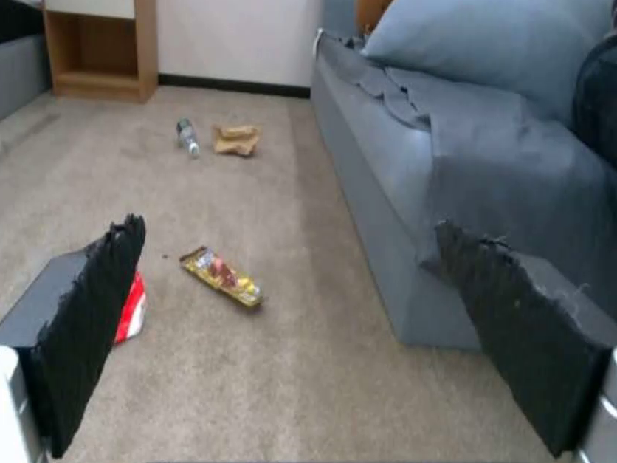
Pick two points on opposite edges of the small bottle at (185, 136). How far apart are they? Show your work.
Actual size ≈ 13.8 cm
Edges: (181, 120), (192, 157)
Size in the image = √((192 - 181)² + (157 - 120)²) = 39 px
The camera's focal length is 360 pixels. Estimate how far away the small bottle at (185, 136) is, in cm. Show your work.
Distance = focal length × actual size / size in the image = 360 × 13.8 / 39 = 127.4 cm
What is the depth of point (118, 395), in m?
0.549
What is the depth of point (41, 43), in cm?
157.7
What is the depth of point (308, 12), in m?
1.815
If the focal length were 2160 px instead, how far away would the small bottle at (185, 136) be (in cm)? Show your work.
Distance = focal length × actual size / size in the image = 2160 × 13.8 / 39 = 764.3 cm
